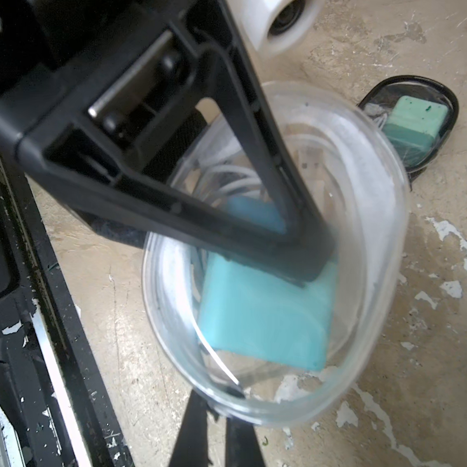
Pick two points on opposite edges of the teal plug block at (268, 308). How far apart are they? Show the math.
Physical size ≈ 4.0 cm
Endpoints: (201, 300), (331, 317)
Size in pixels = √((331 - 201)² + (317 - 300)²) = 131 px
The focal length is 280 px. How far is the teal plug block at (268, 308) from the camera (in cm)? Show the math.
Distance = focal length · physical size / size in pixels = 280 · 4.0 / 131 = 8.5 cm
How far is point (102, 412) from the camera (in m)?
0.23
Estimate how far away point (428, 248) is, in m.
0.24
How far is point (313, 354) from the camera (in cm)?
8.2
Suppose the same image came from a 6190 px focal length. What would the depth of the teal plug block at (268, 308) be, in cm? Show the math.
Distance = focal length · physical size / size in pixels = 6190 · 4.0 / 131 = 189.0 cm
